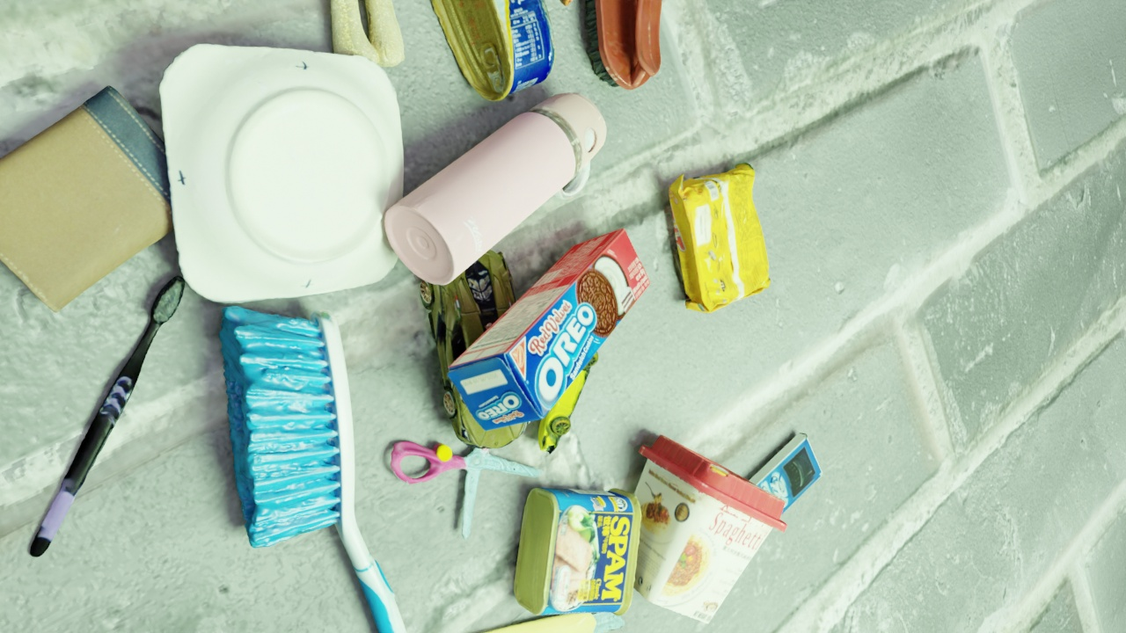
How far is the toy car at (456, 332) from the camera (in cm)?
61.6
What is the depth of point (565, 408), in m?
0.647
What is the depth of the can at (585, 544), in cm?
66.5
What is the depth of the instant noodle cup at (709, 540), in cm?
70.0
